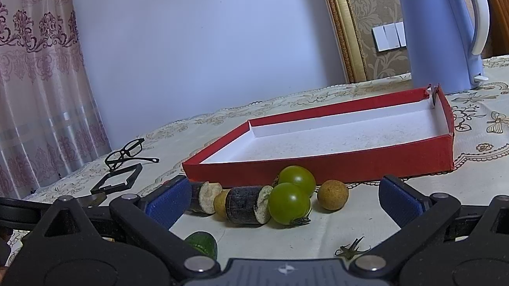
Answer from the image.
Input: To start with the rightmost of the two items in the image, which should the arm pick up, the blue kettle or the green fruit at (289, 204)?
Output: The blue kettle.
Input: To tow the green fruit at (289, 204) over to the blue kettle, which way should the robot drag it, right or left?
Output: Right.
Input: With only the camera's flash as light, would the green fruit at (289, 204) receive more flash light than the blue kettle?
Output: Yes.
